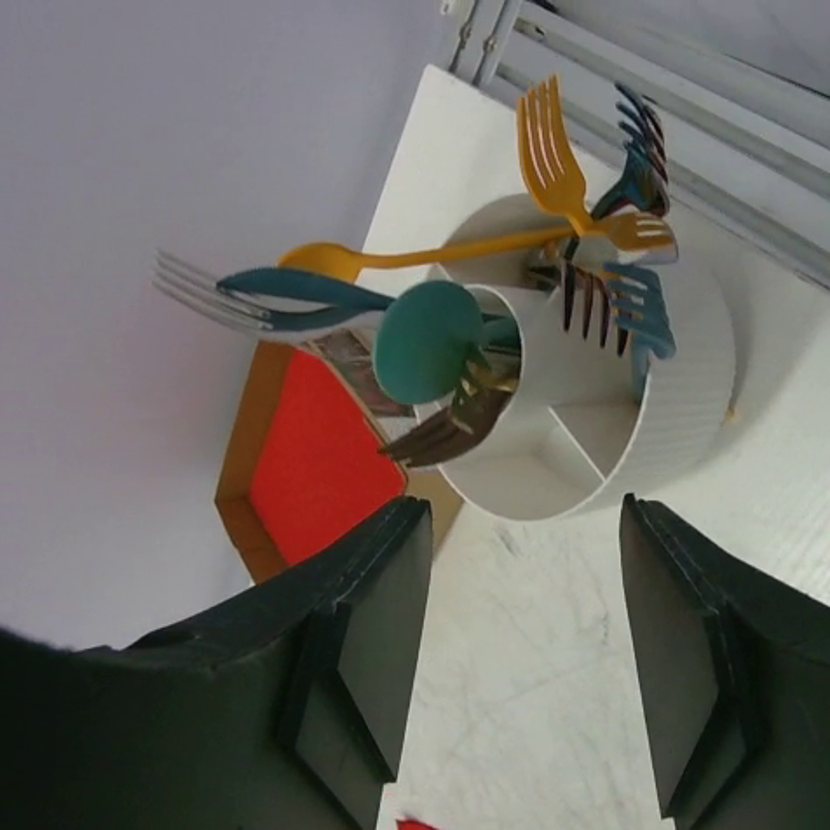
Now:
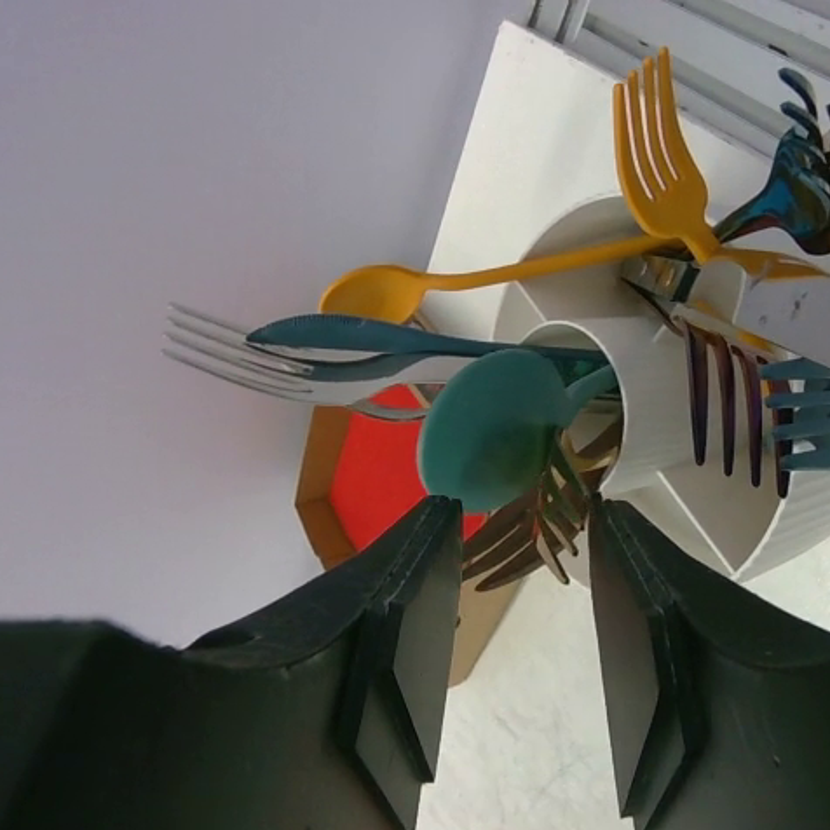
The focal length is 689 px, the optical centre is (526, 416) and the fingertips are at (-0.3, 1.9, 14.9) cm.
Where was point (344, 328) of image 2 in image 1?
[298, 280]
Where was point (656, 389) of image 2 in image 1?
[548, 336]
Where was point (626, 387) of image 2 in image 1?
[525, 335]
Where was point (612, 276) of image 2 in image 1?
[515, 263]
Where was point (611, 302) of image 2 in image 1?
[514, 280]
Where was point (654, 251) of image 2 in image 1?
[547, 240]
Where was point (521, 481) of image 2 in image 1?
[443, 378]
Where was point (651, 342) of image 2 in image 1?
[546, 304]
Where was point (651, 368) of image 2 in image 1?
[545, 321]
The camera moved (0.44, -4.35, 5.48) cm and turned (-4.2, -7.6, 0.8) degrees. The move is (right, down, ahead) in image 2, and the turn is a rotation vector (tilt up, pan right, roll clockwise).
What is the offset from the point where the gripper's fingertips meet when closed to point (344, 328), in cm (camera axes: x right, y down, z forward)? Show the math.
In image 1: (298, 280)
Lens distortion: small
With the camera's turn undone = (298, 280) rotated by (4.2, 7.6, -0.8) degrees = (391, 235)
Disparity in y = 235 − 328 = -93 px
Pixels from centre = 235 − 416 = -181 px
Depth = (focal length × move down − pixels from centre × move ahead) ÷ disparity = (689 × (-4.35) − (-181) × 5.48) ÷ (-93) = (-2997.15 − (-991.88)) ÷ (-93) = -2005.27 ÷ (-93) = 21.6 cm
Right of the camera = (x − centre x) × depth ÷ focal length = (344 − 526) × 21.6 ÷ 689 = -5.7 cm
Down from the camera = (y − centre y) × depth ÷ focal length = (328 − 416) × 21.6 ÷ 689 = -2.8 cm
From the fingertips = (right, down, depth) − fingertips = (-5.7, -2.8, 21.6) − (-0.3, 1.9, 14.9) = (-5.4, -4.7, 6.7) cm
Between the fingers? no
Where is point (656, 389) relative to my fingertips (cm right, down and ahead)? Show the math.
In image 1: (548, 336)
Lens distortion: small
With the camera's turn undone = (548, 336) rotated by (4.2, 7.6, -0.8) degrees = (640, 282)
Disparity in y = 282 − 389 = -107 px
Pixels from centre = 282 − 416 = -134 px
Depth = (focal length × move down − pixels from centre × move ahead) ÷ disparity = (689 × (-4.35) − (-134) × 5.48) ÷ (-107) = (-2997.15 − (-734.32)) ÷ (-107) = -2262.83 ÷ (-107) = 21.1 cm
Right of the camera = (x − centre x) × depth ÷ focal length = (656 − 526) × 21.1 ÷ 689 = 4.0 cm
Down from the camera = (y − centre y) × depth ÷ focal length = (389 − 416) × 21.1 ÷ 689 = -0.8 cm
From the fingertips = (right, down, depth) − fingertips = (4.0, -0.8, 21.1) − (-0.3, 1.9, 14.9) = (4.3, -2.7, 6.2) cm
Between the fingers? no
